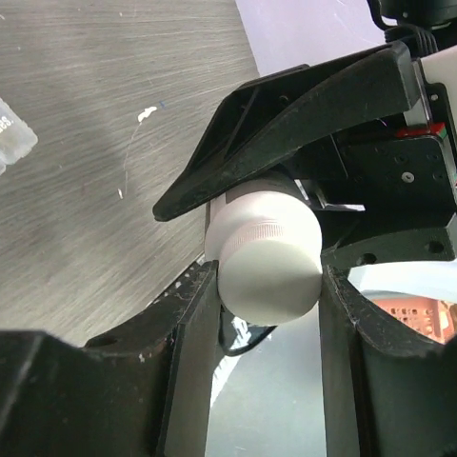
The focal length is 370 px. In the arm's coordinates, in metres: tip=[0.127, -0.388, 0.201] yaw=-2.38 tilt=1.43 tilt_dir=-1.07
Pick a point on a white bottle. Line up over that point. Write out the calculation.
White bottle: at (264, 235)
Where the gripper would land: (8, 308)
Offset right in the picture ≈ -0.021 m, ignoring height (the point only appears right of the landing spot because of the viewpoint)
Offset up in the picture ≈ 0.006 m
Picture right, in the arm's axes = (cos(yaw), sin(yaw)) = (cos(-2.38), sin(-2.38)) = (-0.724, -0.690)
Picture up, in the arm's axes = (-sin(yaw), cos(yaw)) = (0.690, -0.724)
Move = offset right × picture right + offset up × picture up = -0.021 × (-0.724, -0.690) + 0.006 × (0.690, -0.724) = (0.019, 0.010) m
Goal = tip + move = (0.127, -0.388) + (0.019, 0.010) = (0.146, -0.378) m
Distance to move = √(0.019² + 0.010²) = 0.021 m
Lined up already (within 0.02 m)? 0.021 ≥ 0.02, so no
